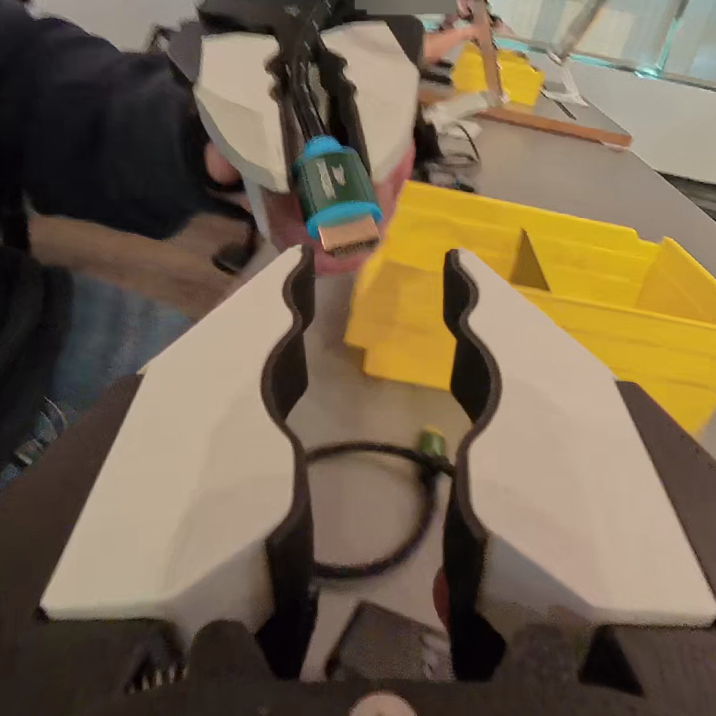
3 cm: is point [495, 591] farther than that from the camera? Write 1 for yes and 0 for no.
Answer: 1
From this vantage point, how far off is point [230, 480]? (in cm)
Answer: 7.8 cm.
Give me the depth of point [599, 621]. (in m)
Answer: 0.064 m.
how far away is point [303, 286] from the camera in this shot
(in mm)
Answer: 120 mm.
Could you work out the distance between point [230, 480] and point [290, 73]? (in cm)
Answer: 16.3 cm.
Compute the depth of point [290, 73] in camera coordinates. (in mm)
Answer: 197 mm.
